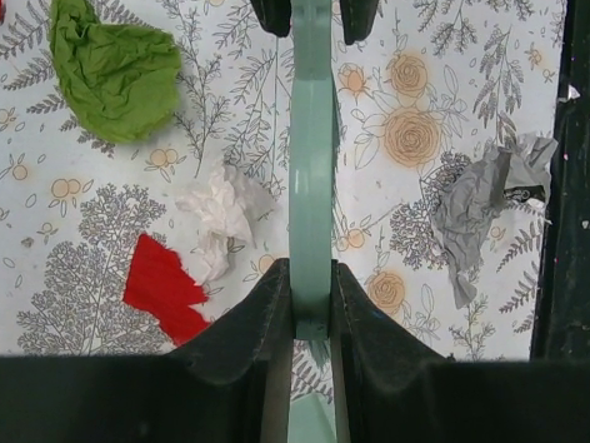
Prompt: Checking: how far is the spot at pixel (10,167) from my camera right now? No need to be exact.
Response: 292 mm

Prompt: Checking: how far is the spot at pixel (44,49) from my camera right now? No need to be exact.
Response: 292 mm

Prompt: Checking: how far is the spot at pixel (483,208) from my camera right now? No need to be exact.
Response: 312 mm

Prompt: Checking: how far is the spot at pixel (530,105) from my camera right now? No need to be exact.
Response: 339 mm

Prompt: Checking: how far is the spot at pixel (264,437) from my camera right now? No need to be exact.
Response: 70 mm

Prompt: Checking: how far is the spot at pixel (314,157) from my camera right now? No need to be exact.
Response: 114 mm

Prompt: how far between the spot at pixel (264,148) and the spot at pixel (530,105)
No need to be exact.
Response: 192 mm

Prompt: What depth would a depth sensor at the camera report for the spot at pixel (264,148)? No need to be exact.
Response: 313 mm

